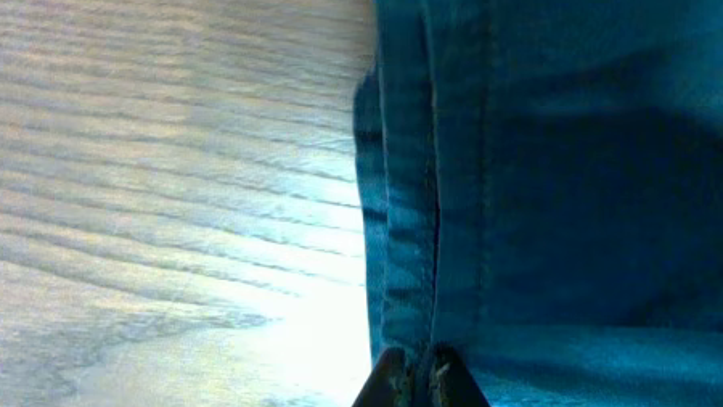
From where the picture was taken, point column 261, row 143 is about 144 mm away.
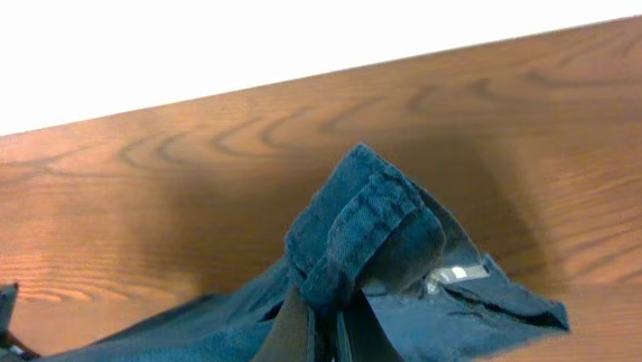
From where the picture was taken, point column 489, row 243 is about 450 mm away.
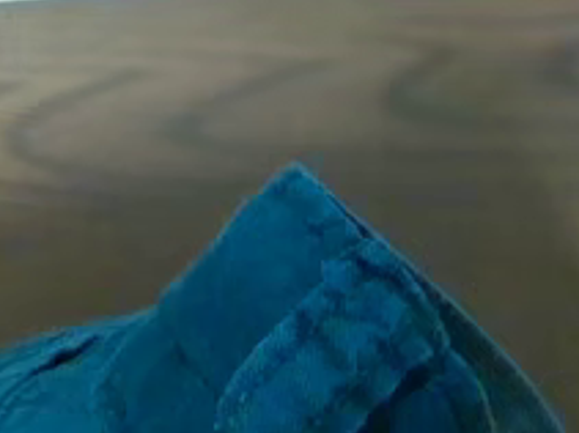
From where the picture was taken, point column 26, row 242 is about 541 mm away.
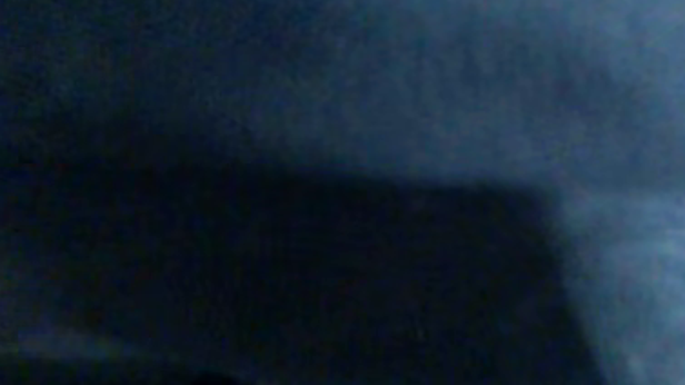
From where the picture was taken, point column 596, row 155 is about 114 mm away.
